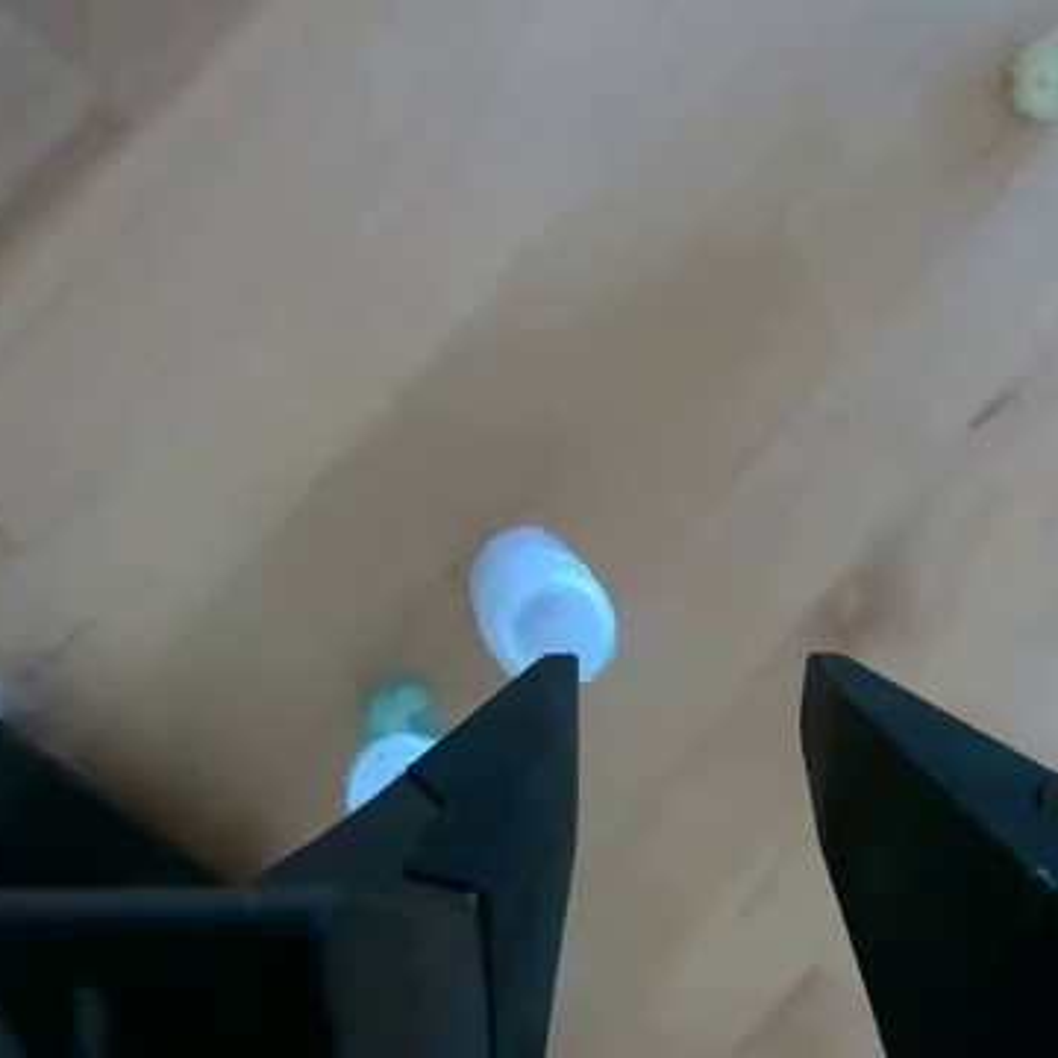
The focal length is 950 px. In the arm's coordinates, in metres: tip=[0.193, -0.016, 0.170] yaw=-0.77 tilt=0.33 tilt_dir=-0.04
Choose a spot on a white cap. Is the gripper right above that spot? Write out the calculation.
White cap: at (542, 601)
Going straight down, the gripper lands at: (484, 523)
Offset right in the picture ≈ 0.008 m
Offset up in the picture ≈ -0.014 m
Picture right, in the arm's axes = (cos(yaw), sin(yaw)) = (cos(-0.77), sin(-0.77)) = (0.718, -0.696)
Picture up, in the arm's axes = (-sin(yaw), cos(yaw)) = (0.696, 0.718)
Move = offset right × picture right + offset up × picture up = 0.008 × (0.718, -0.696) + (-0.014) × (0.696, 0.718) = (-0.004, -0.016) m
Target = tip + move = (0.193, -0.016) + (-0.004, -0.016) = (0.189, -0.032) m
Distance to move = √((-0.004)² + (-0.016)²) = 0.016 m
Lined up (within 0.02 m)? 0.016 < 0.02, so yes
